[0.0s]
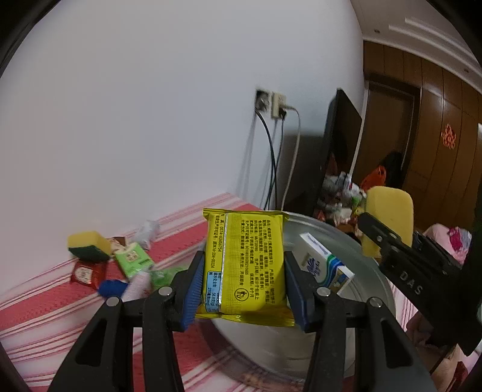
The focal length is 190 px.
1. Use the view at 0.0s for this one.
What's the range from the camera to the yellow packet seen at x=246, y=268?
Around 10.9 centimeters.
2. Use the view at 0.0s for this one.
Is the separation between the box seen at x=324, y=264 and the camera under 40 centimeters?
Yes.
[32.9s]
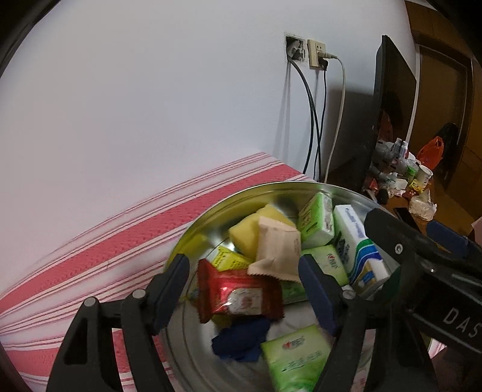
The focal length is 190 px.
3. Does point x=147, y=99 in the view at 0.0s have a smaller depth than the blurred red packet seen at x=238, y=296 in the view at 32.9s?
No.
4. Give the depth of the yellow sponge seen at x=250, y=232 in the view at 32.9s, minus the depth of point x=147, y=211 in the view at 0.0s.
-14.9 centimeters.
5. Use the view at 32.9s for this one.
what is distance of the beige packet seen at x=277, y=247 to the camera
Around 16.2 centimeters.
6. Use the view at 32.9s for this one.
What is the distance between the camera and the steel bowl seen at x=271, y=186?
Around 22.4 centimeters.
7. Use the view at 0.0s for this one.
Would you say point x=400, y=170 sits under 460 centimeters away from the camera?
Yes.
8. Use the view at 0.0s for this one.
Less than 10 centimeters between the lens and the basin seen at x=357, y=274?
No.
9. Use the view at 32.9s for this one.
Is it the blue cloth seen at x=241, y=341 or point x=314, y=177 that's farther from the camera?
Point x=314, y=177.
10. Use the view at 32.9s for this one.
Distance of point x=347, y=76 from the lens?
Around 46.5 centimeters.
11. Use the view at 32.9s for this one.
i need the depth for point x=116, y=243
Around 24.5 centimeters.
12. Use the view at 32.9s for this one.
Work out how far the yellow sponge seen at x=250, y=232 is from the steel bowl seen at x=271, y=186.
Around 6.3 centimeters.
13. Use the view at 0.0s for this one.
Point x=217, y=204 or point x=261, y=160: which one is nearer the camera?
Point x=217, y=204.
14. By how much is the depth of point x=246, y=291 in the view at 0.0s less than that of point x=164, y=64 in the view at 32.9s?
11.5 centimeters.
